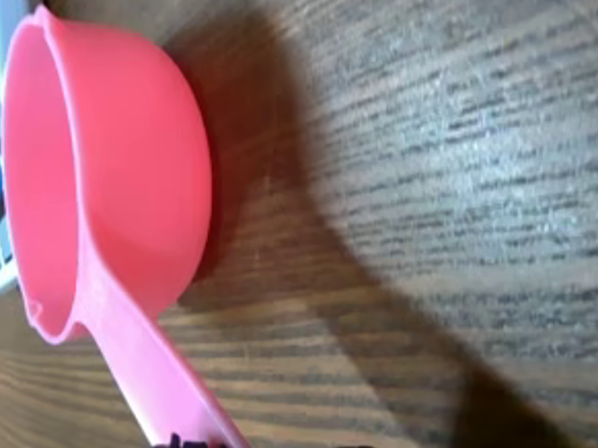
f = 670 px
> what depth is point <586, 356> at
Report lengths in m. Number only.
0.078
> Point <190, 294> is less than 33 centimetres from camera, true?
Yes.
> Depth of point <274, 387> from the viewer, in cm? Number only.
13.5
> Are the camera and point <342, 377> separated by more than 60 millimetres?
Yes.
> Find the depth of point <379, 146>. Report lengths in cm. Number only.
10.3
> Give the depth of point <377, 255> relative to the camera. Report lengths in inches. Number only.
4.2
